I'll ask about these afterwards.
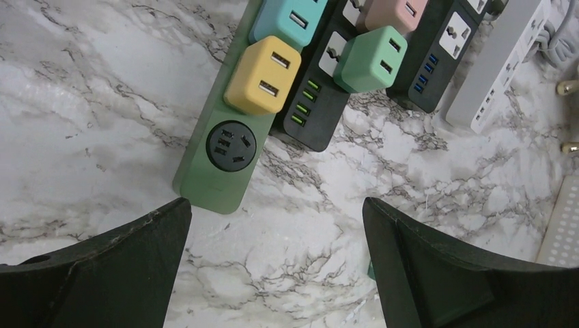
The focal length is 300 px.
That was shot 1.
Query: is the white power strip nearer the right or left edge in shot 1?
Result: right
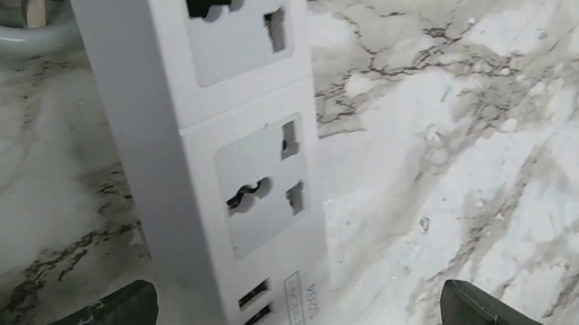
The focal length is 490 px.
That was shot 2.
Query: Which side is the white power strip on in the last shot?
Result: left
